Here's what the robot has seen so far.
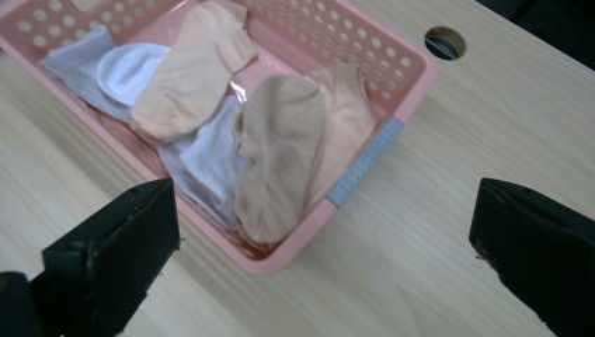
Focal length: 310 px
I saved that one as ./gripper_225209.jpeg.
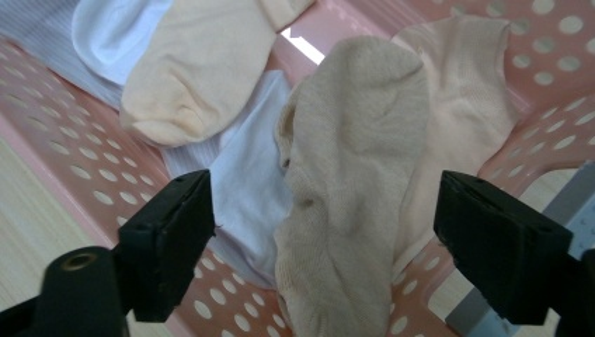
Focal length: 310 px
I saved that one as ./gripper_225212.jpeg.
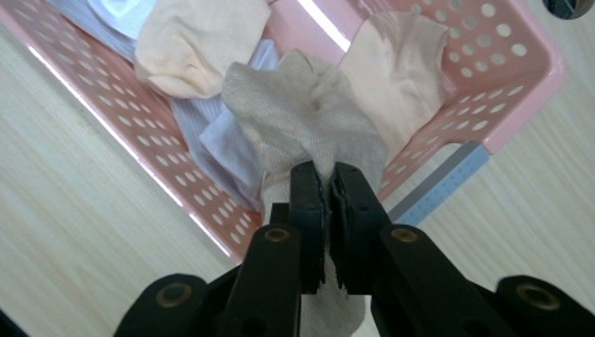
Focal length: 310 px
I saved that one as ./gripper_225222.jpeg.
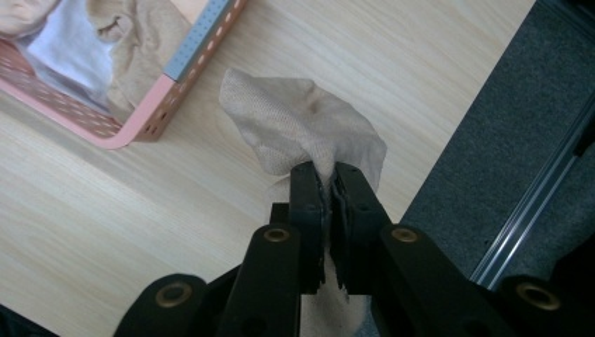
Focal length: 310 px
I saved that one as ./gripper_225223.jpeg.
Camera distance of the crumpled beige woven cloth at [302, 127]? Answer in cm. 12.7
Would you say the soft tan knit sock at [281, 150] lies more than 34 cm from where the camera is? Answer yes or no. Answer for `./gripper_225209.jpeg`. No.
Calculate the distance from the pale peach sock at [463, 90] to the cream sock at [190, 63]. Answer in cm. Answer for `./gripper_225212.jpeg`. 16.0
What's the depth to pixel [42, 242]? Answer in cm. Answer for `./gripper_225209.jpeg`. 25.6
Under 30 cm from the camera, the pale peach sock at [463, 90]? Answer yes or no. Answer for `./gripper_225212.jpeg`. Yes.
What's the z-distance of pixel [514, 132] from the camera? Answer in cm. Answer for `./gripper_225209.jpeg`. 31.5
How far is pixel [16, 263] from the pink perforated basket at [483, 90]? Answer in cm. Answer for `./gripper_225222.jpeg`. 37.5
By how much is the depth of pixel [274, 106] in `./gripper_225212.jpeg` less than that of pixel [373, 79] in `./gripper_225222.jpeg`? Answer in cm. 6.5
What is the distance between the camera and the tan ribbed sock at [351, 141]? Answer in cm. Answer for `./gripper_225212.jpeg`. 16.7
